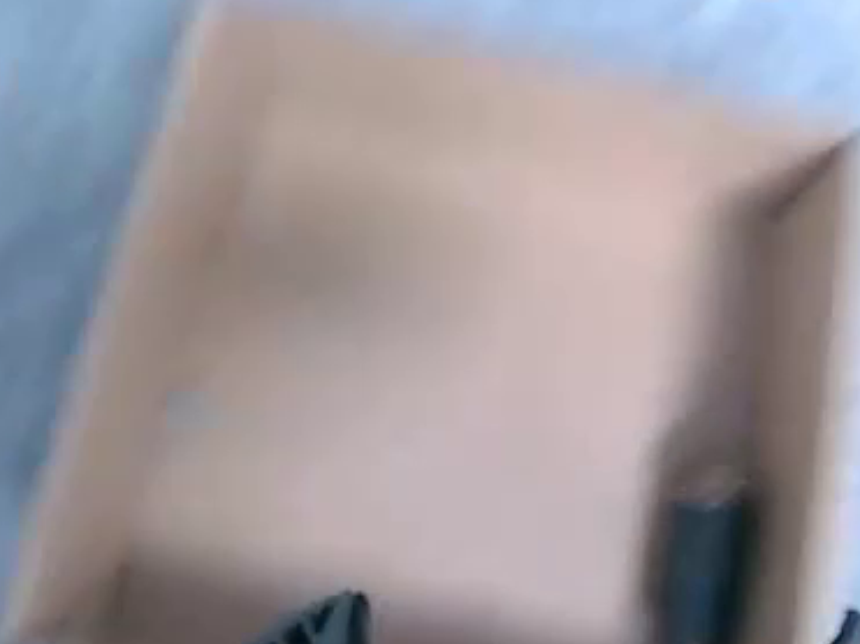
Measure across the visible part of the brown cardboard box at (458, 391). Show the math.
Actual span ≈ 14.9 cm
Endpoints: (102, 301), (836, 487)
Span in the image = √((836 - 102)² + (487 - 301)²) = 757 px
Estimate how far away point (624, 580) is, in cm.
24.7
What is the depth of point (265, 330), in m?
0.256
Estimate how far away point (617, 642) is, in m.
0.243
